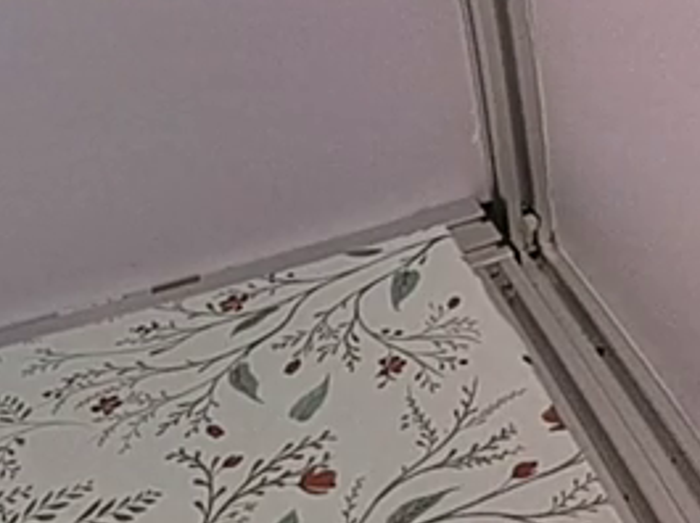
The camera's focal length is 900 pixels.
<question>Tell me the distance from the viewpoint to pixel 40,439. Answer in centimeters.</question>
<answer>Approximately 42.1 cm.</answer>
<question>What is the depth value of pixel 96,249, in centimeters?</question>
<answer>Close to 52.2 cm.</answer>
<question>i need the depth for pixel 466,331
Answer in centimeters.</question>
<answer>43.3 cm, roughly.</answer>
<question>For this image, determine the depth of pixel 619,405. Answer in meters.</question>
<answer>0.377 m.</answer>
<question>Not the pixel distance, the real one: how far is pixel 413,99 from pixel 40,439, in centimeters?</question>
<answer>It's about 28.0 cm.</answer>
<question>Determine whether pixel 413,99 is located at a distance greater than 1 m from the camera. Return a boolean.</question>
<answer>false</answer>
